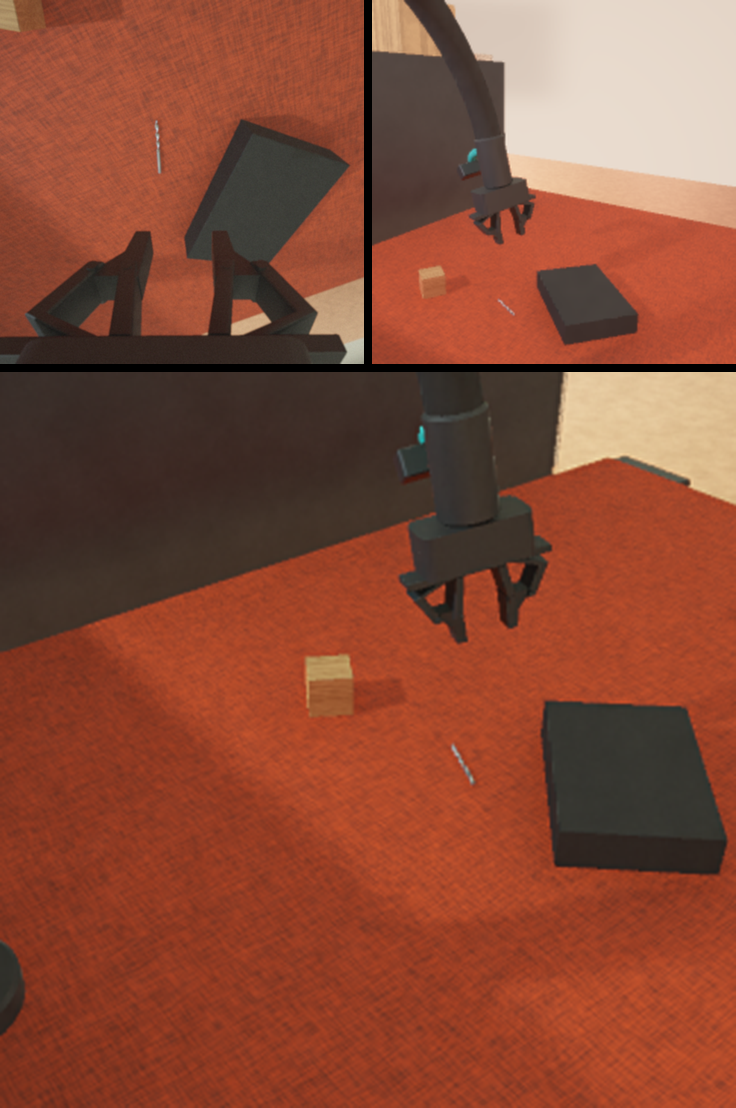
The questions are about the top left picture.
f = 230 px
(1) What's the depth to the box located at (261, 193), in cm? Number only.
Solution: 22.9
(2) I want to know how far point (57, 222) is from the box located at (261, 193). (Unit: cm) Number only.
Solution: 22.4
(3) How much distance separates the camera from point (262, 195), in cm? Number only.
Solution: 23.1
